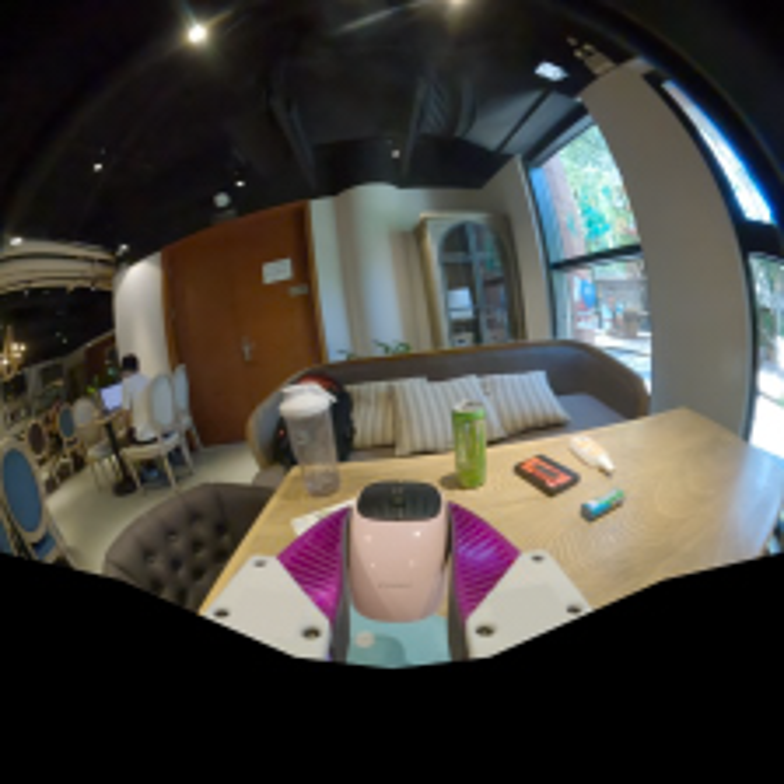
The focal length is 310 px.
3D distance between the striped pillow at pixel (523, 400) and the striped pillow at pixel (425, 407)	0.445 m.
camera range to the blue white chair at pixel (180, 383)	2.469 m.
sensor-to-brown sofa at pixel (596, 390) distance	1.310 m.
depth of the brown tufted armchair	0.533 m.
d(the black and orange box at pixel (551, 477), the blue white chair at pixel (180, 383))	3.096 m.
